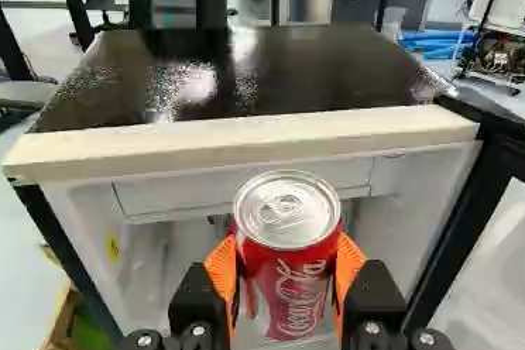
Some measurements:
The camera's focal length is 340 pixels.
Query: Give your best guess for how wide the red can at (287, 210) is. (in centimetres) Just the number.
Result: 4.9
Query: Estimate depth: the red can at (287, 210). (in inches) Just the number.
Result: 7.1
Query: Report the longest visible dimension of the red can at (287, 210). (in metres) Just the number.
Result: 0.104
